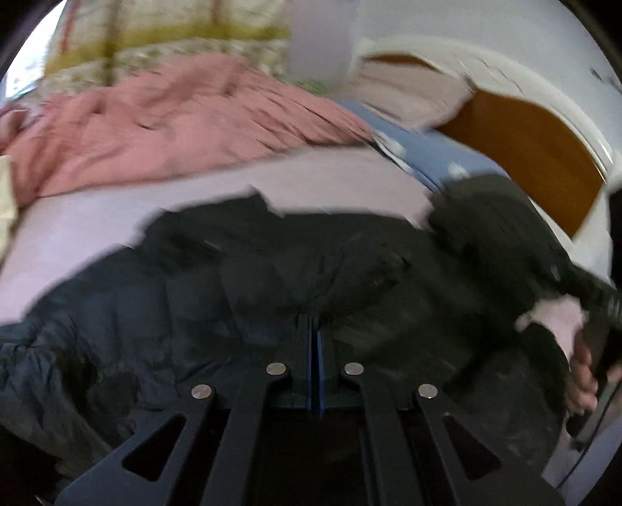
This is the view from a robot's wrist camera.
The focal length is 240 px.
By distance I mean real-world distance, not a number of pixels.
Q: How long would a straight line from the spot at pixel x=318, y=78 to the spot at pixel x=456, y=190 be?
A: 113.2 cm
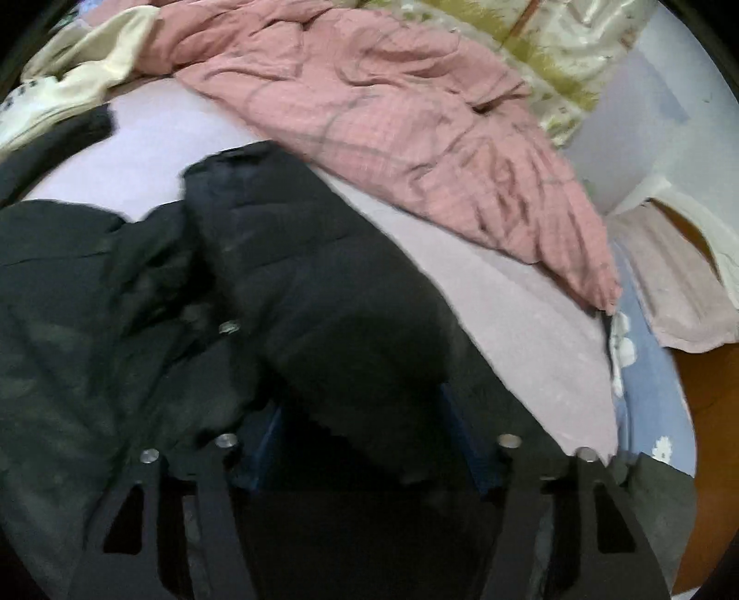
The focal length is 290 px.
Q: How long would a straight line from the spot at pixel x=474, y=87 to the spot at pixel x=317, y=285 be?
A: 46.5 cm
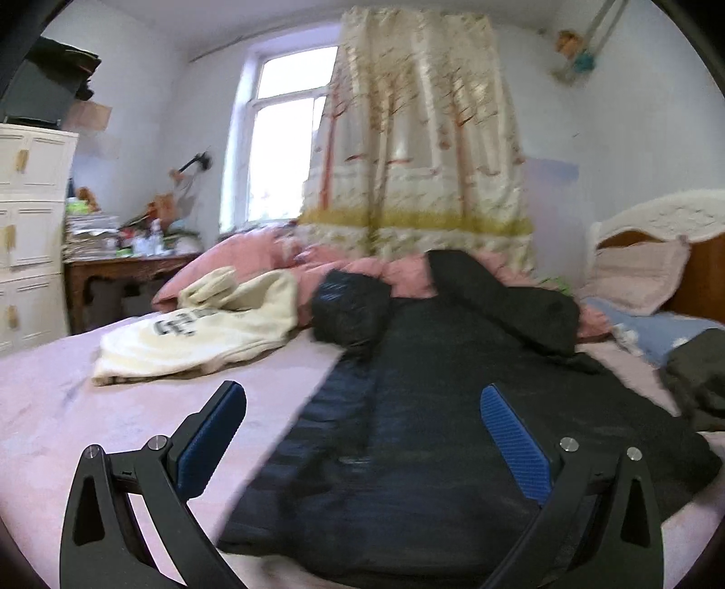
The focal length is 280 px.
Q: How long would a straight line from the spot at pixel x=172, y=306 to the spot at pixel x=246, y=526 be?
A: 67.4 cm
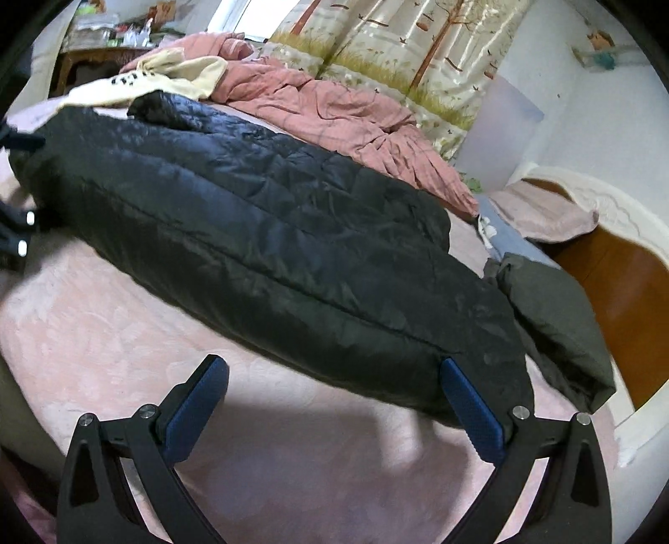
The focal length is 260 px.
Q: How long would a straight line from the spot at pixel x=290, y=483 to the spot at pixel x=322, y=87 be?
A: 96.9 cm
